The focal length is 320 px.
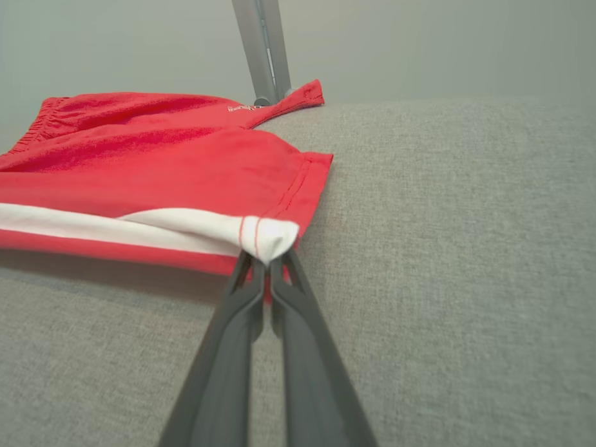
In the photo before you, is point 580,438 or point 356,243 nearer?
point 580,438

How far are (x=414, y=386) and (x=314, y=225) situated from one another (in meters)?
0.09

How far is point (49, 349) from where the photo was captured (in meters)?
0.15

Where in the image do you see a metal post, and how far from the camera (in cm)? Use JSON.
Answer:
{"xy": [260, 44], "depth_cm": 55.0}

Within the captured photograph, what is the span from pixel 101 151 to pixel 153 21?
43.8 cm

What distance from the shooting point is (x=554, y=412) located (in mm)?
117

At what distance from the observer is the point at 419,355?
0.13 m

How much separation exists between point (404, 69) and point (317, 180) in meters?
0.44

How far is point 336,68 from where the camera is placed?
1.849ft

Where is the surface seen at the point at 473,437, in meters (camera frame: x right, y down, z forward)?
(0.059, 0.072, 0.114)

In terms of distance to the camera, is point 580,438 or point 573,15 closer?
point 580,438

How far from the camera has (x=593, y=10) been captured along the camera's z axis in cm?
43.2

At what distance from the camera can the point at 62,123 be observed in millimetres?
294

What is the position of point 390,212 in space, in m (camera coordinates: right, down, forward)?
(0.051, -0.006, 0.186)

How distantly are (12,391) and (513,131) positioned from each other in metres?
0.33

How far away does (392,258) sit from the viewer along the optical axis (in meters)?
0.17

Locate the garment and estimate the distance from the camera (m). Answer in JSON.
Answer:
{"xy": [133, 138], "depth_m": 0.249}

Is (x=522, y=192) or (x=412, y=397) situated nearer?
(x=412, y=397)

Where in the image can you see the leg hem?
(263, 237)

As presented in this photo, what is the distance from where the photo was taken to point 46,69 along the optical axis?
668mm
